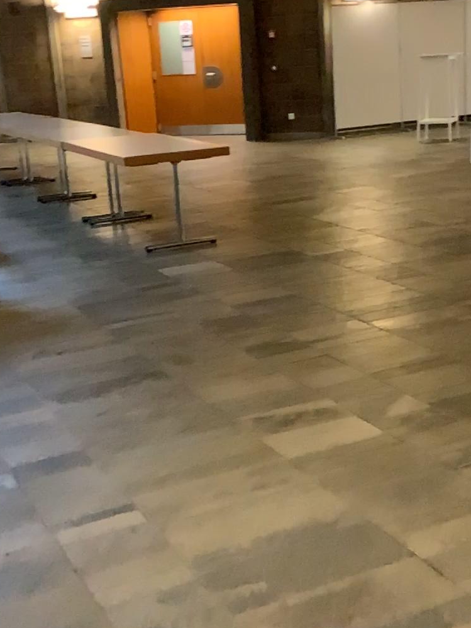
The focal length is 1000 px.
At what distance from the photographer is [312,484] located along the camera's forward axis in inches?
137

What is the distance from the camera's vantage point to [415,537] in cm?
305

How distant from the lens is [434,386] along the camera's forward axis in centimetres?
430

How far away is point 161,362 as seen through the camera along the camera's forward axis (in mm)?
4876

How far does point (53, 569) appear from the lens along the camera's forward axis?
3.03 m

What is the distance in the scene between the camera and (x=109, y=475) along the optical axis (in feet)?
12.0

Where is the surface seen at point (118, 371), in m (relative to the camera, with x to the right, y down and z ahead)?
(-0.55, 0.28, 4.78)

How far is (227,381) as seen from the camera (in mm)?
4561

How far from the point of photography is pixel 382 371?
14.8 feet

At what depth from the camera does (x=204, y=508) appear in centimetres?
336
